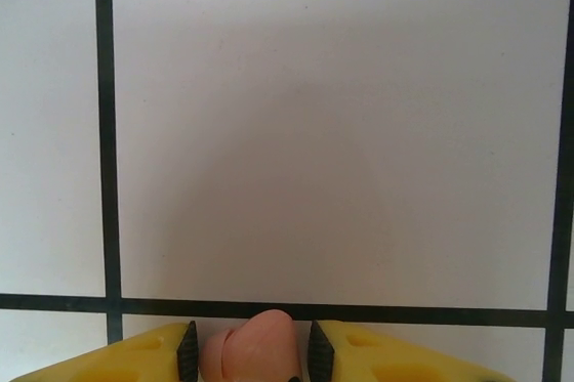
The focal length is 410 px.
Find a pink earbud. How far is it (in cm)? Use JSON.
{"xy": [256, 353], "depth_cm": 8.5}
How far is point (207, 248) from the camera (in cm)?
9.3
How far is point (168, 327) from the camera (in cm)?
8.5
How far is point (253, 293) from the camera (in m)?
0.093
